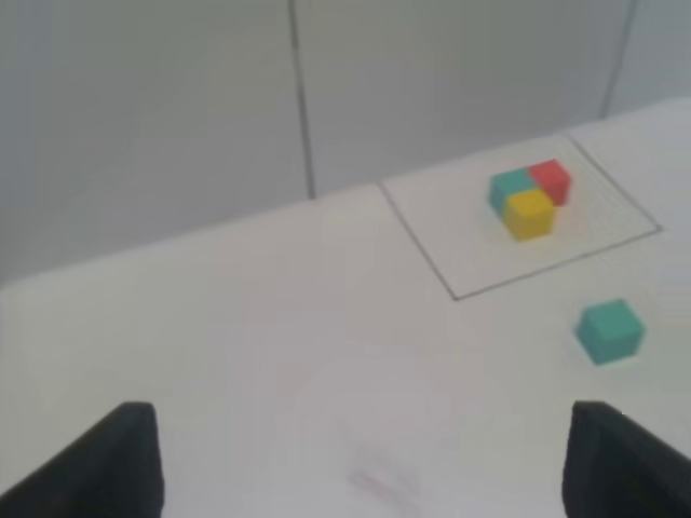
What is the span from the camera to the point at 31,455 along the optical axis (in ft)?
2.008

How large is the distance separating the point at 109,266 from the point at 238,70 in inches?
11.36

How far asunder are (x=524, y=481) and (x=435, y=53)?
455 mm

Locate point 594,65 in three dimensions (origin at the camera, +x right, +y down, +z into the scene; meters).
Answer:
(0.298, -0.243, 0.811)

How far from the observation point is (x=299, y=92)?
71.3 cm

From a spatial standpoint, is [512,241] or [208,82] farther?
[512,241]

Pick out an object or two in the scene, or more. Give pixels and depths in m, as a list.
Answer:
- bench (249,323): 0.700 m

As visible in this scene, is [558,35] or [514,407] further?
[558,35]

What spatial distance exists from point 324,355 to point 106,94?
0.336m

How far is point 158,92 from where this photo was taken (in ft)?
2.179

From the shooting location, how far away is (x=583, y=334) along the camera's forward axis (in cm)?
62.5

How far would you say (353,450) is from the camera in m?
0.577

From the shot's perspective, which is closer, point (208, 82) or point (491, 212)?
point (208, 82)

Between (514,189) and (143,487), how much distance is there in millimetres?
690

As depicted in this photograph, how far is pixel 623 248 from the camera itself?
0.718 m

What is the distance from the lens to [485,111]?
0.813m

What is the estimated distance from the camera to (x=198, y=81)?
0.669 m

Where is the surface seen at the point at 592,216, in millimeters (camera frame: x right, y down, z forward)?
(278, -54, 760)
